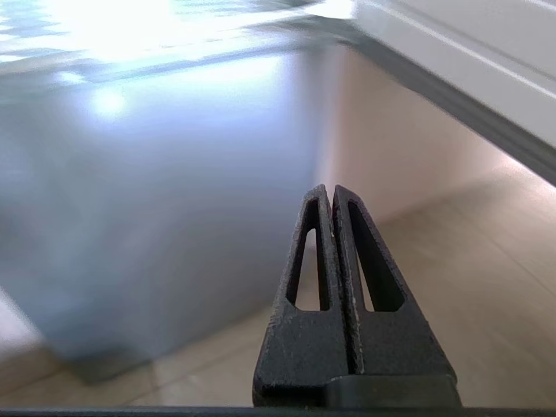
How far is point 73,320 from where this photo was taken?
28.91 inches

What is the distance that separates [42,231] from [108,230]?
0.300 ft

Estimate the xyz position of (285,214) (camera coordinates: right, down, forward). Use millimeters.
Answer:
(16, 14, 821)

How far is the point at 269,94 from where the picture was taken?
0.614m

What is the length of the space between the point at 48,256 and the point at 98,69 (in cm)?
31.7

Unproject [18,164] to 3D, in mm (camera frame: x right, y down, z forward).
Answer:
(-339, -57, 506)

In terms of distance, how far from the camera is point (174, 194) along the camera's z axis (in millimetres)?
652

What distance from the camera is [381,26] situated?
41.2 cm

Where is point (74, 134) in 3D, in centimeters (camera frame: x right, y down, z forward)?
(-27.2, -9.9, 51.5)

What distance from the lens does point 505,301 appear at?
3.637 feet

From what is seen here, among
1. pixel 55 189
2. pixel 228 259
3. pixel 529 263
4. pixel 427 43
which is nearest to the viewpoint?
pixel 427 43

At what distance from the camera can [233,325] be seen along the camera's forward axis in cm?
102.5

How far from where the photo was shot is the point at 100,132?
52.9cm

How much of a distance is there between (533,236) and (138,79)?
54.17 inches

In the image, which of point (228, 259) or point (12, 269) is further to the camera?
point (228, 259)

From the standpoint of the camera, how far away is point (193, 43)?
530 millimetres

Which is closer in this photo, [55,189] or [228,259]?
[55,189]

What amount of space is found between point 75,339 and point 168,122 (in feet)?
1.659

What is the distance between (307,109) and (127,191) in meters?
0.333

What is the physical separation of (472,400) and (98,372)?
91.1 cm

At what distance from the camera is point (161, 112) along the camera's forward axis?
550 millimetres

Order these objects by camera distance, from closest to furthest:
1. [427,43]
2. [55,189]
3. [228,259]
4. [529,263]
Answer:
[427,43]
[55,189]
[228,259]
[529,263]

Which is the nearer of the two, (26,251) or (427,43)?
(427,43)
